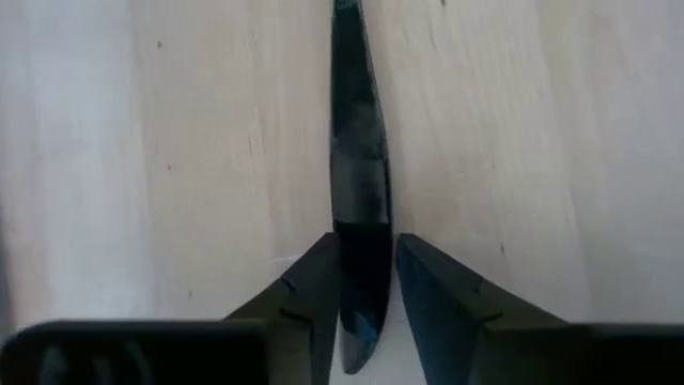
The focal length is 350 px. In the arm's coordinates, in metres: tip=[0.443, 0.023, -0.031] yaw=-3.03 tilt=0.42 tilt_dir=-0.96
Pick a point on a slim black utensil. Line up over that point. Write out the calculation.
Slim black utensil: at (358, 203)
Spot straight below the gripper: (374, 251)
Gap right in the image ~ -0.001 m
Gap up in the image ~ 0.015 m
Image right, in the arm's axes = (cos(yaw), sin(yaw)) = (cos(-3.03), sin(-3.03)) = (-0.994, -0.111)
Image up, in the arm's axes = (-sin(yaw), cos(yaw)) = (0.111, -0.994)
Move = gap right * image right + gap up * image up = -0.001 * (-0.994, -0.111) + 0.015 * (0.111, -0.994) = (0.003, -0.015) m
Goal = tip + move = (0.443, 0.023) + (0.003, -0.015) = (0.446, 0.008) m
Distance to move = sqrt(0.003**2 + (-0.015)**2) = 0.015 m
Lined up already (within 0.02 m)? 0.015 < 0.02, so yes
